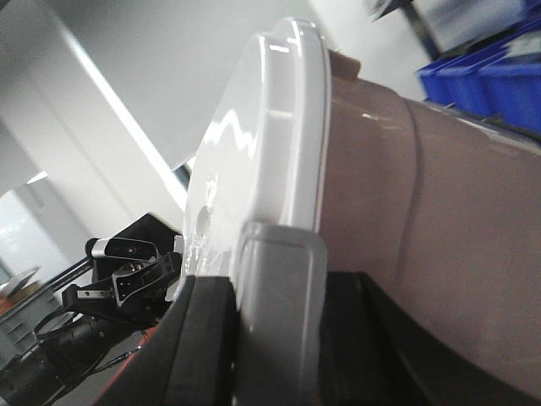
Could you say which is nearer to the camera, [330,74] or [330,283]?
[330,283]

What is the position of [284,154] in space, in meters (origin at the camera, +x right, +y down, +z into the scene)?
(0.004, -0.009, 0.110)

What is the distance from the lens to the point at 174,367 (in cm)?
7.5

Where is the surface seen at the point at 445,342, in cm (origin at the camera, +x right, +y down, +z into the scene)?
(6.0, 5.2, 14.3)

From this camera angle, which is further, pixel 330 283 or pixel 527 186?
pixel 527 186

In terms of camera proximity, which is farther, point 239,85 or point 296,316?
point 239,85

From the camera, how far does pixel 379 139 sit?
0.447 ft

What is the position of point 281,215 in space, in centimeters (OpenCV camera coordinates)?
(0.3, 0.7, 10.2)

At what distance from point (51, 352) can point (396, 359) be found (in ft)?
1.53

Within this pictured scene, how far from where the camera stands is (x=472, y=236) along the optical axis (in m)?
0.15

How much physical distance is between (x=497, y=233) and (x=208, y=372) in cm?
12.1

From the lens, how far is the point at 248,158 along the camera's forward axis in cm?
12.1

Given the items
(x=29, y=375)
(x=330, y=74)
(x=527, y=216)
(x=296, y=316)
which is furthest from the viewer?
(x=29, y=375)

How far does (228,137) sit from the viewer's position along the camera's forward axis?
0.515ft

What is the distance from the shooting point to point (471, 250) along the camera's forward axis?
0.15 metres

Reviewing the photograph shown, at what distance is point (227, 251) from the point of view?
127 mm

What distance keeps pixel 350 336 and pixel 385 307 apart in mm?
11

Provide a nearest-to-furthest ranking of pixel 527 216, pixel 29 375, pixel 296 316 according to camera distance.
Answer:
pixel 296 316, pixel 527 216, pixel 29 375

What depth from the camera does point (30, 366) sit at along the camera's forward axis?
0.44 m

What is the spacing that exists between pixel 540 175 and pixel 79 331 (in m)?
0.43

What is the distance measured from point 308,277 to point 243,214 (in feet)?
0.09

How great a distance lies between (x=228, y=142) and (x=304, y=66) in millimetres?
48

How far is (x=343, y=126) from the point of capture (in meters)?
0.13
